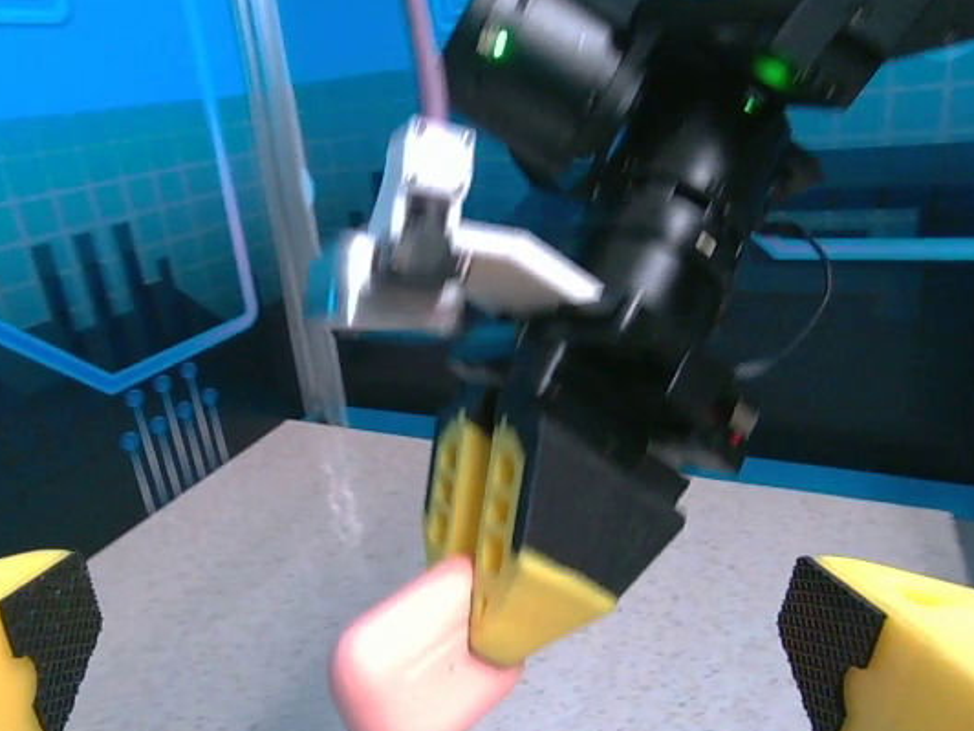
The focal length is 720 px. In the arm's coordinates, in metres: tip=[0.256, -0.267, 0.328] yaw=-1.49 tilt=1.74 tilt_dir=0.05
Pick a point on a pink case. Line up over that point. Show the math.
Pink case: at (409, 686)
Spot straight below the gripper: below the image
Gap right in the image ≈ -0.019 m
Gap up in the image ≈ 0.077 m
Image right, in the arm's axes = (cos(yaw), sin(yaw)) = (cos(-1.49), sin(-1.49)) = (0.081, -0.997)
Image up, in the arm's axes = (-sin(yaw), cos(yaw)) = (0.997, 0.081)
Move = gap right * image right + gap up * image up = -0.019 * (0.081, -0.997) + 0.077 * (0.997, 0.081) = (0.075, 0.025) m
New position = tip + move = (0.256, -0.267) + (0.075, 0.025) = (0.331, -0.242) m
Distance to move = sqrt(0.075^2 + 0.025^2) = 0.079 m
Lined up before moving (within 0.02 m)? 0.079 >= 0.02, so no
